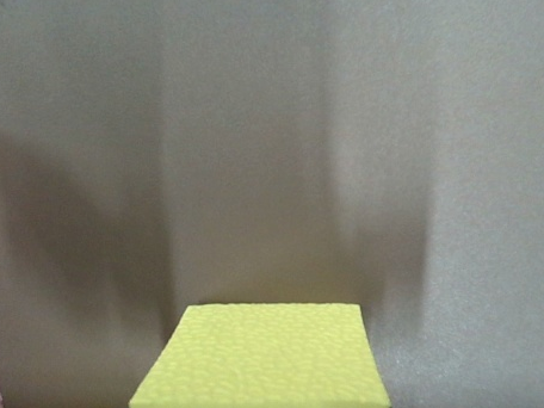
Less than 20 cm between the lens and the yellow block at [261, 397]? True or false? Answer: true
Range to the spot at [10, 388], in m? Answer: roughly 0.180 m
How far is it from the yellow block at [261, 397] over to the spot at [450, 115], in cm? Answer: roughly 10.2 cm
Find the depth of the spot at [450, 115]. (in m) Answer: roughly 0.144 m
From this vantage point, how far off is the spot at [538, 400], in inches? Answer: roughly 6.2 in
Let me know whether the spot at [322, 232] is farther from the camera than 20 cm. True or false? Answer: false
